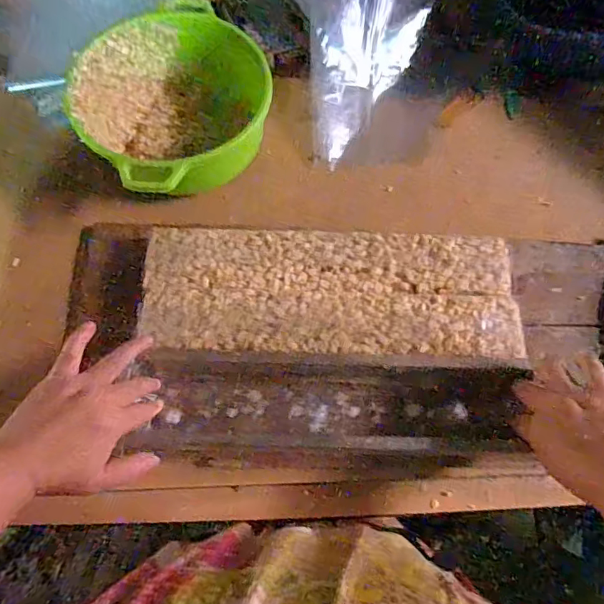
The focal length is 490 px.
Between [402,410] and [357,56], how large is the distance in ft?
1.441

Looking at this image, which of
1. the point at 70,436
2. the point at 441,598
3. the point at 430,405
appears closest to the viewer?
the point at 441,598

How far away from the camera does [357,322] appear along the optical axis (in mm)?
467

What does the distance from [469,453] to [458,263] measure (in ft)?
0.618

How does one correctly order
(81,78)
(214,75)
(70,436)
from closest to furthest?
1. (70,436)
2. (81,78)
3. (214,75)

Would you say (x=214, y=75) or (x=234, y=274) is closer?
(x=234, y=274)

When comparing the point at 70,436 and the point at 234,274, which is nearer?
the point at 70,436

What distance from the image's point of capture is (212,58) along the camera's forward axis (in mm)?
593

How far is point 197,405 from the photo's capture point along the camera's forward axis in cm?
48.6

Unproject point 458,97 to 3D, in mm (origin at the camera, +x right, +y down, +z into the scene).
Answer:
(205, -264, 619)

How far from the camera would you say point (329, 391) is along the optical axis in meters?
0.476

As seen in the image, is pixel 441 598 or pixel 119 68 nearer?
pixel 441 598

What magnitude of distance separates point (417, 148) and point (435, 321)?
0.266 m

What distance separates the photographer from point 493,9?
604 mm

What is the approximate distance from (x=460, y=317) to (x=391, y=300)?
0.227 feet

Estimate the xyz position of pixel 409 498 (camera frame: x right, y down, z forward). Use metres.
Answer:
(0.108, 0.194, 0.469)

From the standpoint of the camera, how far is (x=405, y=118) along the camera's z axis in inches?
24.54

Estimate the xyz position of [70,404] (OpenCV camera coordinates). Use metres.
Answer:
(-0.186, 0.083, 0.409)

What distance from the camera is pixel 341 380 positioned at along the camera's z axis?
1.565ft

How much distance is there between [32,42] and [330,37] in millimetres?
501

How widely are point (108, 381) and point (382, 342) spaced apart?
246mm

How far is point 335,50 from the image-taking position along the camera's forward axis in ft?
1.977

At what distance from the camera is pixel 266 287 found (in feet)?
1.606
